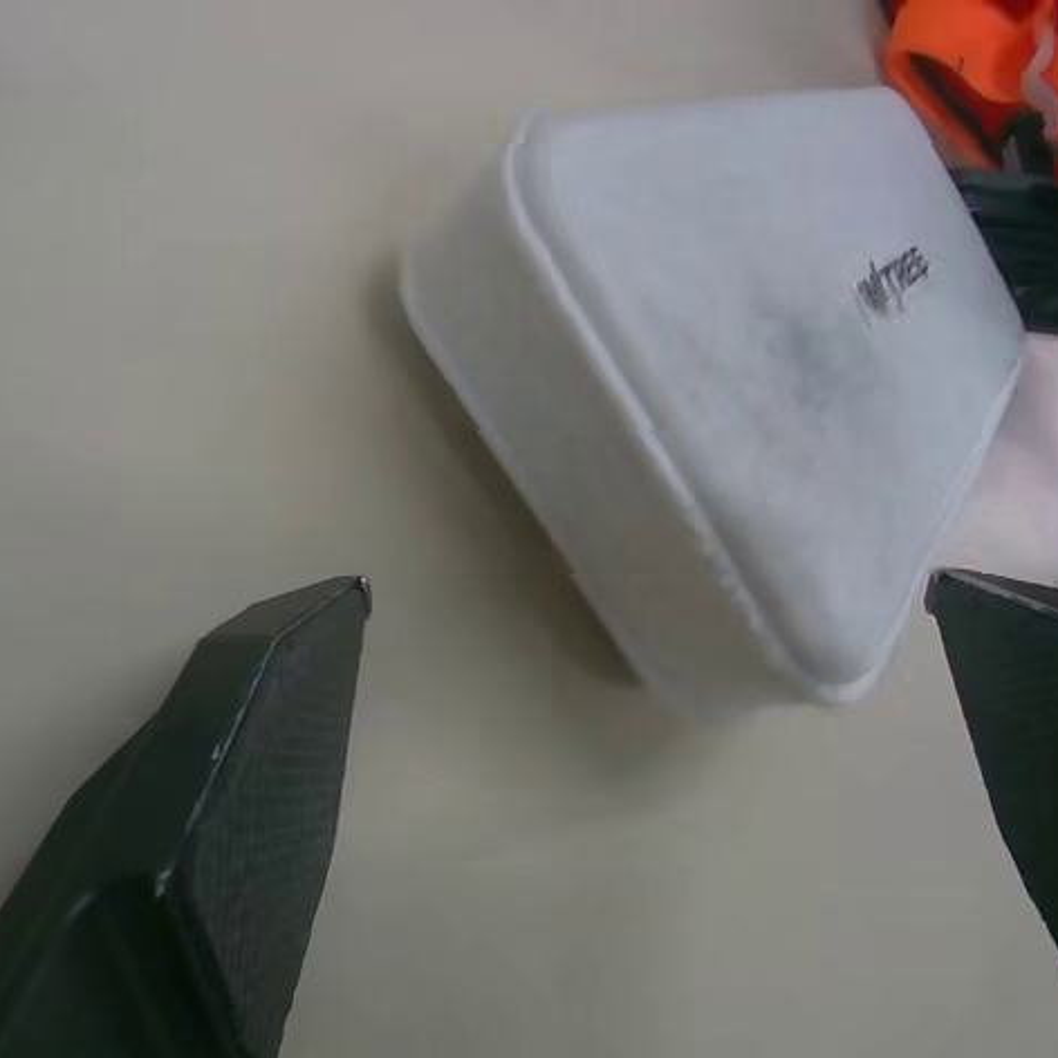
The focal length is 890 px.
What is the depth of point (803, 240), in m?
0.143
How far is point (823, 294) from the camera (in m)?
0.142
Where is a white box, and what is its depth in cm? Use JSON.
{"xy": [722, 326], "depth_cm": 11.7}
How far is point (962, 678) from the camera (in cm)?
9.4
